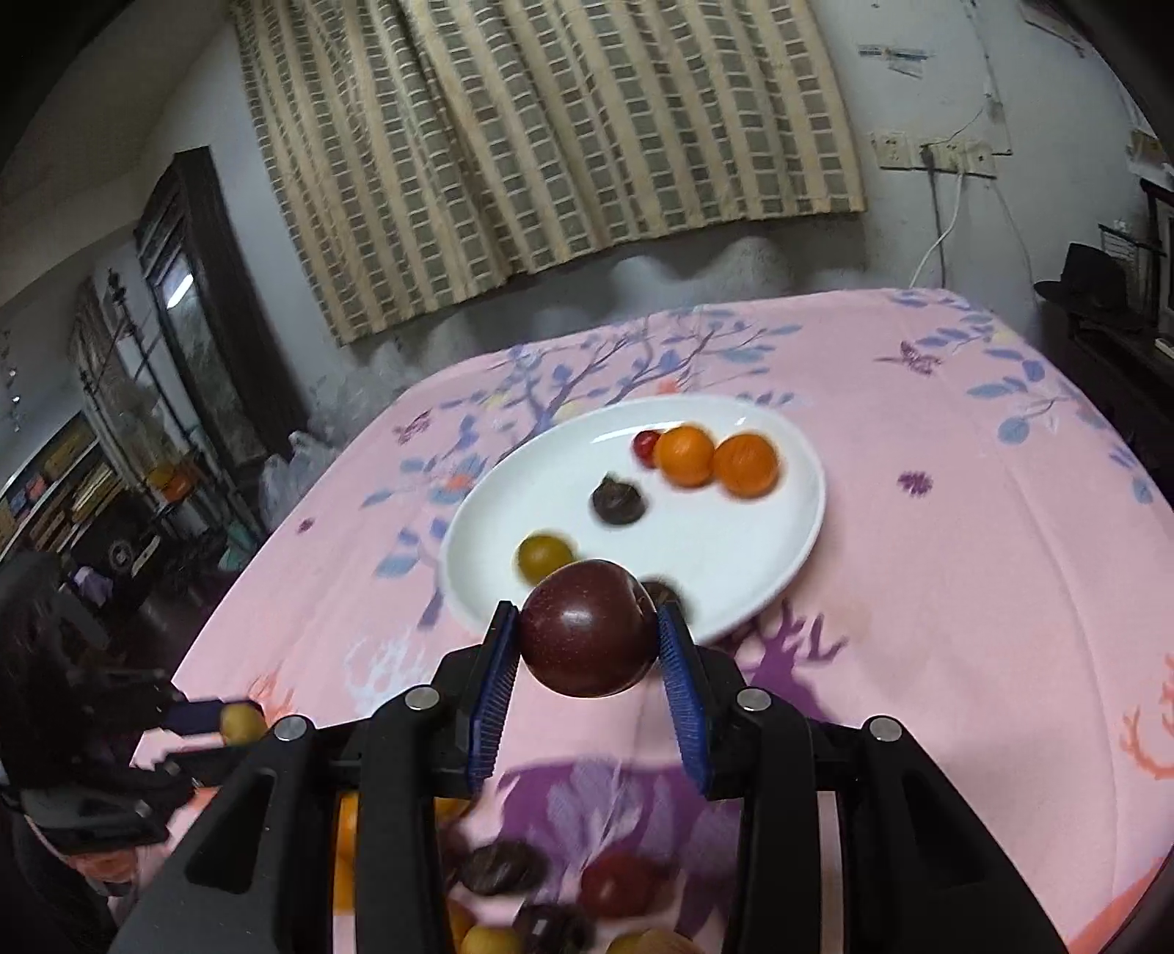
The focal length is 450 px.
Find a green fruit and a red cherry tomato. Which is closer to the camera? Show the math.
Green fruit: pixel (545, 556), depth ≈ 25.8 cm
Red cherry tomato: pixel (646, 446), depth ≈ 33.3 cm
Depths: 25.8 < 33.3
Closer: green fruit
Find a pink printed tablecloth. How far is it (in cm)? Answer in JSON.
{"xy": [954, 588], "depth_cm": 17.9}
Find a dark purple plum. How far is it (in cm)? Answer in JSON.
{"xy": [588, 628], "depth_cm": 10.5}
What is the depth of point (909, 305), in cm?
43.0
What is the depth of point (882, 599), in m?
0.20
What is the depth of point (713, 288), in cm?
93.2
